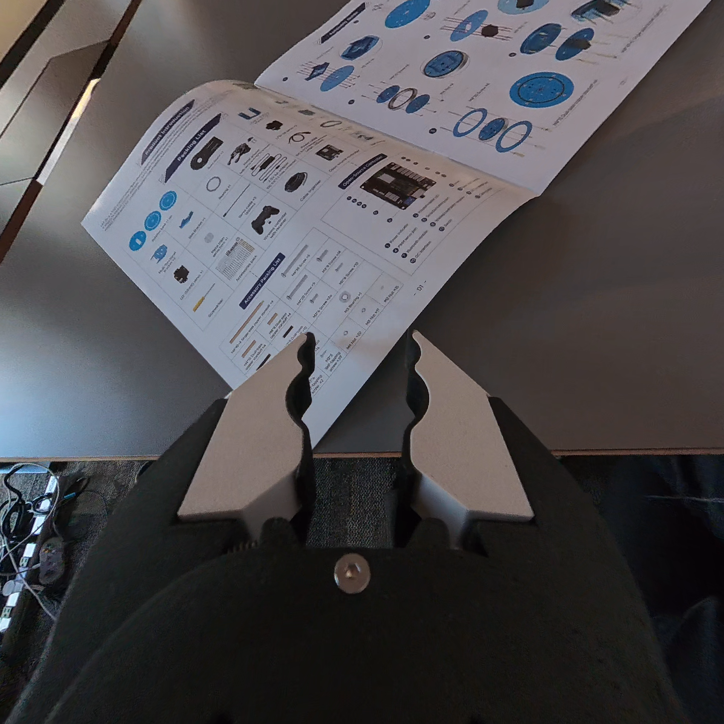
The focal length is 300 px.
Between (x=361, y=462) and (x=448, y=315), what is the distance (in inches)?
31.32

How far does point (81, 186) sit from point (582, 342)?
416mm

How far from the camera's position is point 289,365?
10.9 centimetres

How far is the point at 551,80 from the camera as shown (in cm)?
20.8

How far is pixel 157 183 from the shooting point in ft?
0.76

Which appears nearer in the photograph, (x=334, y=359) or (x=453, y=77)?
(x=334, y=359)

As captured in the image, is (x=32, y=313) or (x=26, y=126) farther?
(x=26, y=126)

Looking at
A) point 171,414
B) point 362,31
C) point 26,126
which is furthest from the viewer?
point 26,126

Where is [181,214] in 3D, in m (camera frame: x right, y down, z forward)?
(-0.129, -0.105, 0.217)

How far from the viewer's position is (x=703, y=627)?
8.96 inches

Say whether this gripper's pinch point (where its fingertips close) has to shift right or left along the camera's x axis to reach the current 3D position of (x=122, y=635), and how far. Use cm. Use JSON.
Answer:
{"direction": "left", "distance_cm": 3.4}

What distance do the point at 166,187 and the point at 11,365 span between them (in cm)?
16.7

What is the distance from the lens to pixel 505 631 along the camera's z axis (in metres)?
0.04

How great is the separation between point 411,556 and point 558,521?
3.2 centimetres

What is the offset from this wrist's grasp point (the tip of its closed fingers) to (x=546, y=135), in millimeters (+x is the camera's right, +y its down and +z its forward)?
(117, -128, 39)

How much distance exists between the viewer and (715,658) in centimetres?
21.5

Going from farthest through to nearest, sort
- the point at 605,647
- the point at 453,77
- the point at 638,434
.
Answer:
the point at 453,77 > the point at 638,434 > the point at 605,647

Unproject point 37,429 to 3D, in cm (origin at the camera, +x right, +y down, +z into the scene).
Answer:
(-20.3, 4.2, 18.9)

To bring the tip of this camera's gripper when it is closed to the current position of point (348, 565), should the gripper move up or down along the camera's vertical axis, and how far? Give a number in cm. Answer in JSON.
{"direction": "down", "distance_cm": 4.9}

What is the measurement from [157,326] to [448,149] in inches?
8.93

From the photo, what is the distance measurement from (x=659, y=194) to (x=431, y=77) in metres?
0.18

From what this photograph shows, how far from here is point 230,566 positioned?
0.168ft

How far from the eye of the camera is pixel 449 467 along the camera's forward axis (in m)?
0.07

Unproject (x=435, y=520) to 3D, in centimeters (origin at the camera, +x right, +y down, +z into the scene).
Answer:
(1.5, 3.2, 6.1)

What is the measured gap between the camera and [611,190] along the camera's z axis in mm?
169

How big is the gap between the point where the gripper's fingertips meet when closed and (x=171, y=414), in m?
0.12

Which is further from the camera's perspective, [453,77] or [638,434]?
[453,77]
